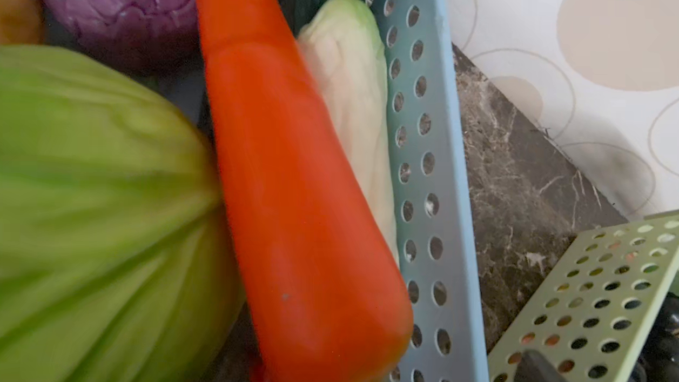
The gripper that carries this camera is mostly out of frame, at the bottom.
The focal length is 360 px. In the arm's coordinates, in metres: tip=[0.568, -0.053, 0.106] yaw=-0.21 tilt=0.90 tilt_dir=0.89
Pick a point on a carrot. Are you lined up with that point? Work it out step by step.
Carrot: at (330, 308)
Spot straight below the gripper: (376, 377)
Offset right in the image ≈ -0.018 m
Offset up in the image ≈ 0.017 m
Image right, in the arm's axes = (cos(yaw), sin(yaw)) = (cos(-0.21), sin(-0.21)) = (0.978, -0.208)
Image up, in the arm's axes = (-sin(yaw), cos(yaw)) = (0.208, 0.978)
Move = offset right × image right + offset up × image up = -0.018 × (0.978, -0.208) + 0.017 × (0.208, 0.978) = (-0.014, 0.020) m
Goal = tip + move = (0.568, -0.053) + (-0.014, 0.020) = (0.554, -0.033) m
Distance to move = √((-0.014)² + 0.020²) = 0.024 m
Lined up (within 0.02 m)? 0.024 ≥ 0.02, so no
